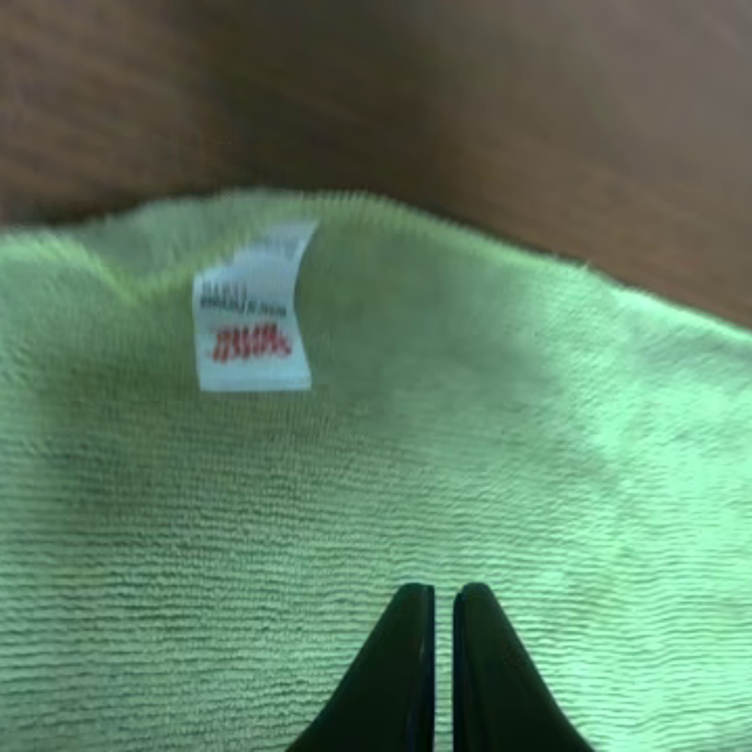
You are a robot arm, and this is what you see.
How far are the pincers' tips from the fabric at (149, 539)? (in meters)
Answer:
0.058 m
